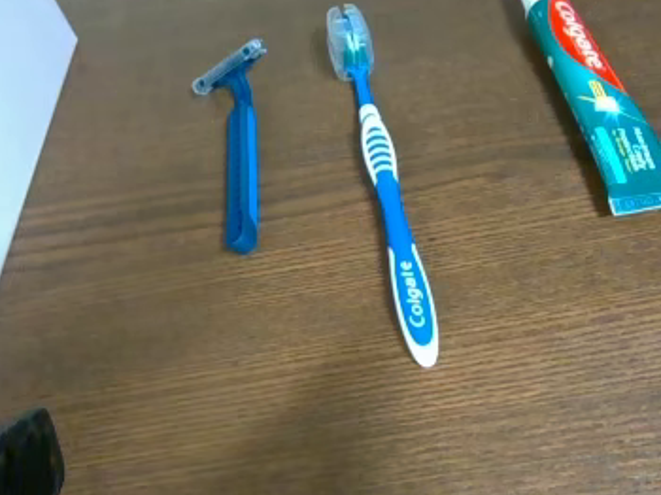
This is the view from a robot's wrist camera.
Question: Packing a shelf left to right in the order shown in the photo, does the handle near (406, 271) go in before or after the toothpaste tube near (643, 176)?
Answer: before

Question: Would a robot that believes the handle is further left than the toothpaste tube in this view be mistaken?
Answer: no

